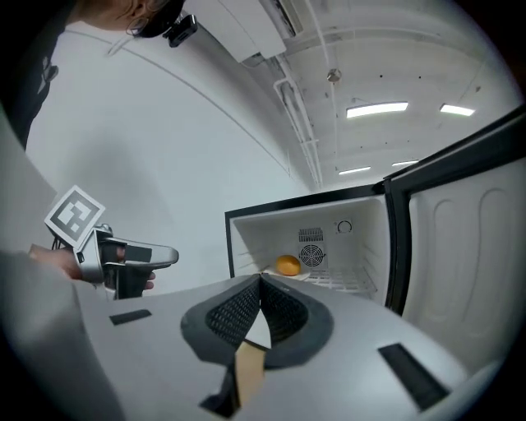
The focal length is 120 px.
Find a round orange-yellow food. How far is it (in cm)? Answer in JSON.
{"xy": [288, 265], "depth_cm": 33.9}
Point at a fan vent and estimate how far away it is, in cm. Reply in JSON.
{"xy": [311, 255], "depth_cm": 39.9}
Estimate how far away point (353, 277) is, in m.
0.266
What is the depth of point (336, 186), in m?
4.674
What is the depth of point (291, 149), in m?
2.664
